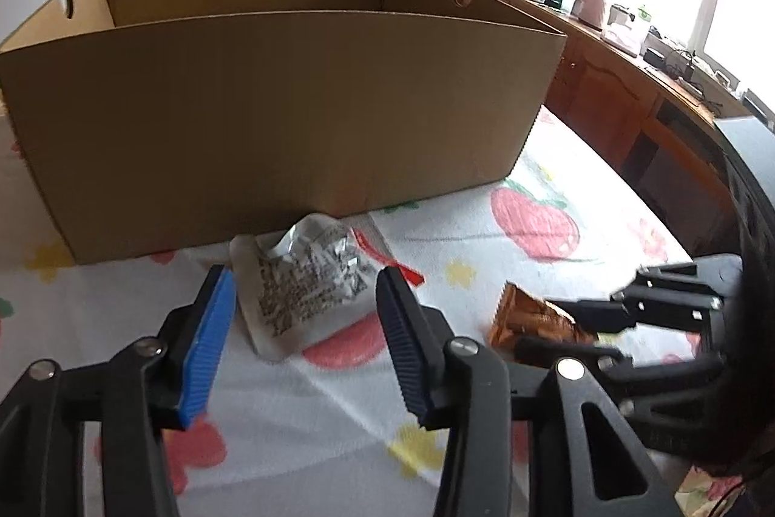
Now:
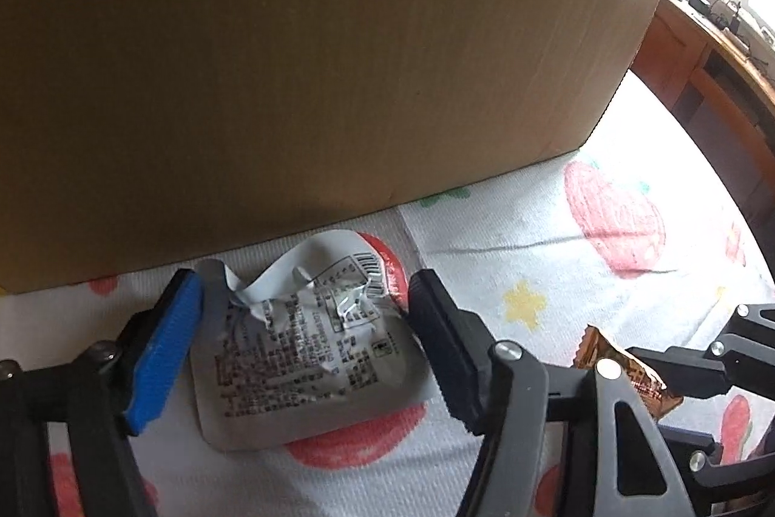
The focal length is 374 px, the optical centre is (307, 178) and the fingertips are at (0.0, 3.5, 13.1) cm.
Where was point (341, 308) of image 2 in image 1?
[337, 250]
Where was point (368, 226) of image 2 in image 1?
[349, 223]
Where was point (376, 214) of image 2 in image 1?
[354, 216]
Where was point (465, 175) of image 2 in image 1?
[415, 194]
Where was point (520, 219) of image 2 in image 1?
[456, 222]
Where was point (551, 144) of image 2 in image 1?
[480, 175]
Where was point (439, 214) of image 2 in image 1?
[397, 218]
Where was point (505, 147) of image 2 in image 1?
[444, 176]
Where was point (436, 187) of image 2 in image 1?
[394, 201]
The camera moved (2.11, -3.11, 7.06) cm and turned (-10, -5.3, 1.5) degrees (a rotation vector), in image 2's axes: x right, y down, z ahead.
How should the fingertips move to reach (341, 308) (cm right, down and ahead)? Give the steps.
Match in image 1: (337, 250)
Lens distortion: small
With the camera's turn undone = (337, 250) rotated by (10, 5.3, -1.5) degrees = (372, 183)
Shift in y = 183 - 308 = -125 px
Pixels from centre = 183 - 178 = 5 px
Depth = (focal length · move down - pixels from centre · move ahead) / shift = (374 · (-3.11) - 5 · 7.06) / (-125) = (-1163.14 - 35.3) / (-125) = -1198.44 / (-125) = 9.6 cm
Right of the camera ≈ 0.9 cm
Down from the camera ≈ 3.5 cm
Offset = (right, down, depth) - fingertips = (0.9, 3.5, 9.6) - (0.0, 3.5, 13.1) = (0.9, 0.0, -3.5) cm
Between the fingers? maybe
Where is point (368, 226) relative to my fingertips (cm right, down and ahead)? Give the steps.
Match in image 1: (349, 223)
Lens distortion: small
With the camera's turn undone = (349, 223) rotated by (10, 5.3, -1.5) degrees = (385, 156)
Shift in y = 156 - 226 = -70 px
Pixels from centre = 156 - 178 = -22 px
Depth = (focal length · move down - pixels from centre · move ahead) / shift = (374 · (-3.11) - (-22) · 7.06) / (-70) = (-1163.14 - (-155.32)) / (-70) = -1007.82 / (-70) = 14.4 cm
Right of the camera = (x - centre x) · depth / focal length = (368 - 307) · 14.4 / 374 = 2.3 cm
Down from the camera = (y - centre y) · depth / focal length = (226 - 178) · 14.4 / 374 = 1.8 cm
Offset = (right, down, depth) - fingertips = (2.3, 1.8, 14.4) - (0.0, 3.5, 13.1) = (2.3, -1.7, 1.3) cm
Between the fingers? no
